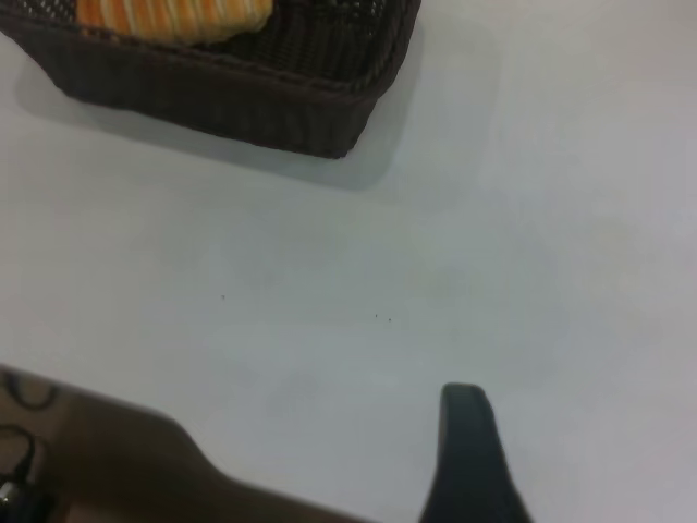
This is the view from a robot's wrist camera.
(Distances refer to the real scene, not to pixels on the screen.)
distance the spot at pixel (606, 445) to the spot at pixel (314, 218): 25.2 cm
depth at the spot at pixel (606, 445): 42.9 cm
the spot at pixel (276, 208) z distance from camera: 49.8 cm
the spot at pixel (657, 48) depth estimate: 58.3 cm
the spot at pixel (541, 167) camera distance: 52.3 cm
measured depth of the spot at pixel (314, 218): 49.5 cm
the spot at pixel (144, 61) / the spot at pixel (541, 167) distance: 30.4 cm
